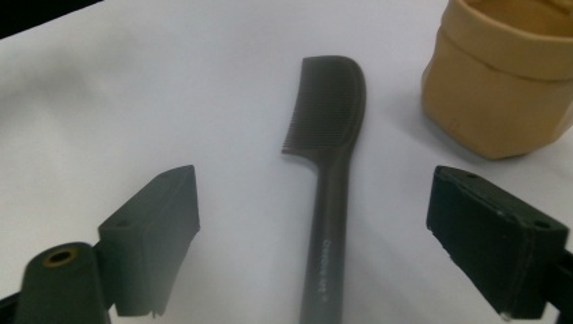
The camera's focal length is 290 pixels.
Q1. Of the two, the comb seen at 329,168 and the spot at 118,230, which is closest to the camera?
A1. The spot at 118,230, it seems.

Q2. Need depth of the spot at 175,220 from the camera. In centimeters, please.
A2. 8cm or so.

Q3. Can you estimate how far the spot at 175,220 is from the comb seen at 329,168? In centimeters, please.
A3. About 12cm apart.

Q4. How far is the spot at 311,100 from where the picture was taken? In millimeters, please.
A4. Somewhere near 225mm.

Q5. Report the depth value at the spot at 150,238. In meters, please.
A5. 0.06m or so.

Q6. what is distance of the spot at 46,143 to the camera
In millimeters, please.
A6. Close to 239mm.

